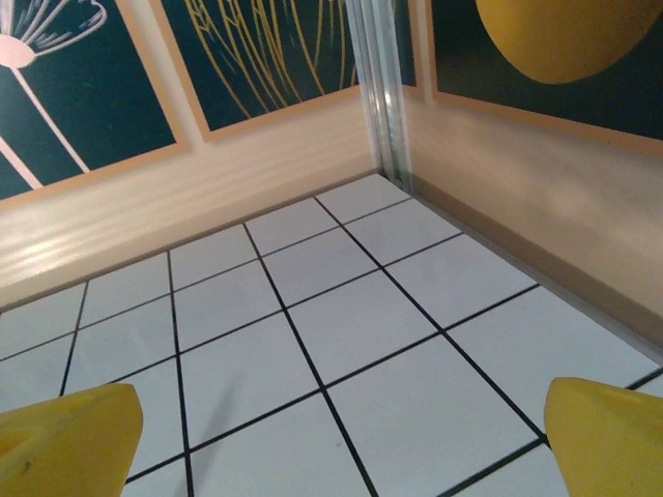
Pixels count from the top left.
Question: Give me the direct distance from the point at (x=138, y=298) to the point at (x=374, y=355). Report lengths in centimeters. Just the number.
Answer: 27.5

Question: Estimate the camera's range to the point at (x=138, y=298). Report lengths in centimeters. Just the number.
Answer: 43.9

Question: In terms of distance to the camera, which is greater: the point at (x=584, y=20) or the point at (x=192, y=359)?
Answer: point at (x=192, y=359)

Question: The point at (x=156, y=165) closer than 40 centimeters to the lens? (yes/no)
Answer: no

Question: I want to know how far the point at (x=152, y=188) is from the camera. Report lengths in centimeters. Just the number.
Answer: 51.2

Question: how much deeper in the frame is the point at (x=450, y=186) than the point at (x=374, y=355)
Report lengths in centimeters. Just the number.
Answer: 20.3

